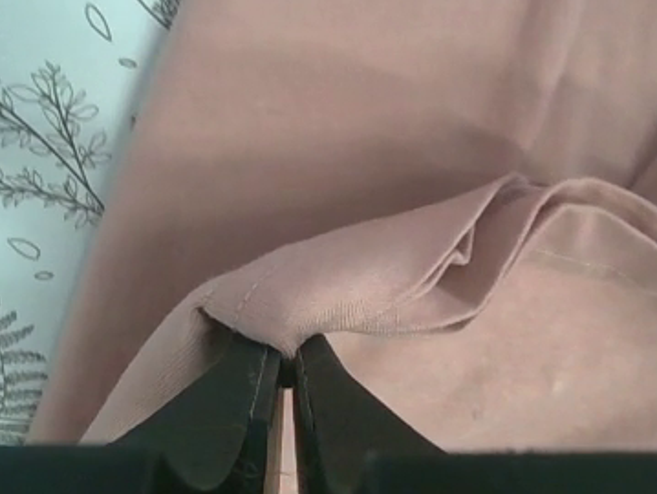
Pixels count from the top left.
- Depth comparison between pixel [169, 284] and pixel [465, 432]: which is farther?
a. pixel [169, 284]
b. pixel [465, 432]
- b
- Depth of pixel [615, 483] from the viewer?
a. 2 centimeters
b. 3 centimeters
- b
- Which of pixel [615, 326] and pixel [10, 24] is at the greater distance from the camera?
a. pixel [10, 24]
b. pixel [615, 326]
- b
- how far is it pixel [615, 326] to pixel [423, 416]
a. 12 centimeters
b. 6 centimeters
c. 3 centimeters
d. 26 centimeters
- b
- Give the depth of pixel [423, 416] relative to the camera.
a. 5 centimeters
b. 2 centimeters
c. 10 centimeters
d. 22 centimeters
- d
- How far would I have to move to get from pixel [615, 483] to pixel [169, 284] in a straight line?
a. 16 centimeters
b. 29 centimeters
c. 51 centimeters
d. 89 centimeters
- a
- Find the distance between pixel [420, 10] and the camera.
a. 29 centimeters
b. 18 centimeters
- b
